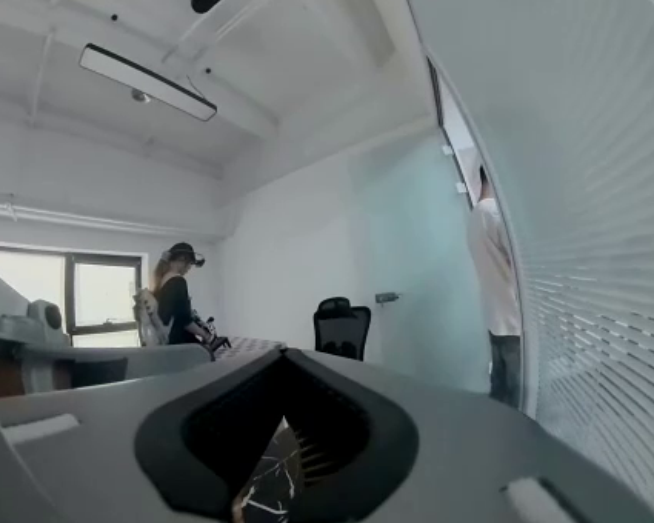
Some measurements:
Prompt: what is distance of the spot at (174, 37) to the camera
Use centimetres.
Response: about 122.4cm

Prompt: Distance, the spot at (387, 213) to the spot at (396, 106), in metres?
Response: about 1.163m

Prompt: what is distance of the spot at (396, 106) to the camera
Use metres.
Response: about 2.087m

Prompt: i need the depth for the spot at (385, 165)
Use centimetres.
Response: about 211.2cm

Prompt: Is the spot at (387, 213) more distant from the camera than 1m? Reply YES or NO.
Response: YES

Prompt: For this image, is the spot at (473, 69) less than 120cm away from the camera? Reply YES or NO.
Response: YES

